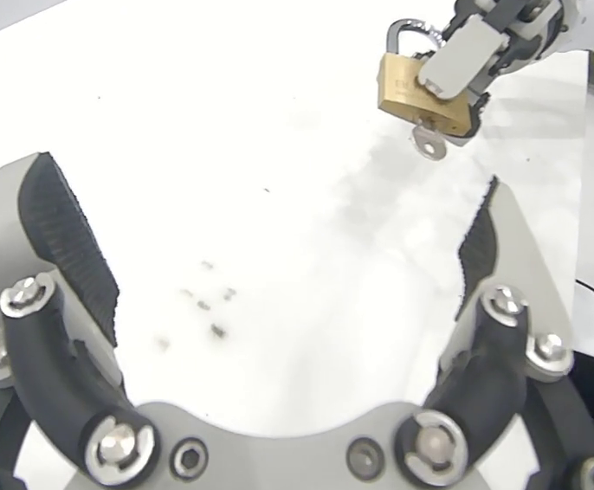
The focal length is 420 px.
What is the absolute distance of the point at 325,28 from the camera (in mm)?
476

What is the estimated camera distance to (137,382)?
0.793ft

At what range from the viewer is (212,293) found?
0.276 meters

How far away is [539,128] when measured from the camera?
1.406ft

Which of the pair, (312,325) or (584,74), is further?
(584,74)

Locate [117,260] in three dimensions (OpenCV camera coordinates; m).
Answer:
(-0.119, 0.010, 0.277)

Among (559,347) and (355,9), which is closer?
(559,347)

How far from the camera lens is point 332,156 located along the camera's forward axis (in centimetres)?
36.1

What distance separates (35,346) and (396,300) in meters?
0.251

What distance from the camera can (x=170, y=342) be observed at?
0.256 meters

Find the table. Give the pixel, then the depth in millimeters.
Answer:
[26,94], 349 millimeters

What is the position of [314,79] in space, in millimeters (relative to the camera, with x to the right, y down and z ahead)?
(19, -174, 418)

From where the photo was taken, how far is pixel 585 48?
32.1cm

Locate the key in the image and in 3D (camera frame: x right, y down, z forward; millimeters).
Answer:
(431,144), at (67, -50, 202)

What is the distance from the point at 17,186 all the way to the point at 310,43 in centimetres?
43.6

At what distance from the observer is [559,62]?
51.2 cm

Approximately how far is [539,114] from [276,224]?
0.341m

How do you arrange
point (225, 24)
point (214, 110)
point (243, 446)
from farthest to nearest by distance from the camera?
point (225, 24), point (214, 110), point (243, 446)

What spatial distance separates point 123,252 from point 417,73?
217 mm
